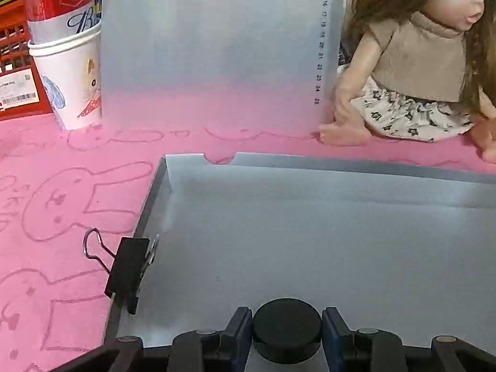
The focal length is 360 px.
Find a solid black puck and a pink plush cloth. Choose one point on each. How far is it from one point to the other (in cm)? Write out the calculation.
Solid black puck: pixel (286, 326), depth ≈ 15.6 cm
Pink plush cloth: pixel (17, 303), depth ≈ 16.8 cm
Difference across the image ≈ 16.6 cm
Depth difference = 16.8 - 15.6 = 1.2 cm
Total distance = sqrt(difference across the image^2 + depth difference^2) = sqrt(16.6^2 + 1.2^2) = 16.6 cm
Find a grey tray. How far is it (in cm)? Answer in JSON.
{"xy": [419, 253], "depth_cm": 22.0}
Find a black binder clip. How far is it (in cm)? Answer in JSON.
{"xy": [136, 253], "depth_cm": 16.2}
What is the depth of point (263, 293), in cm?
19.1
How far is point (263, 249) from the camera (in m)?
0.211
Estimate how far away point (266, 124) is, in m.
0.314
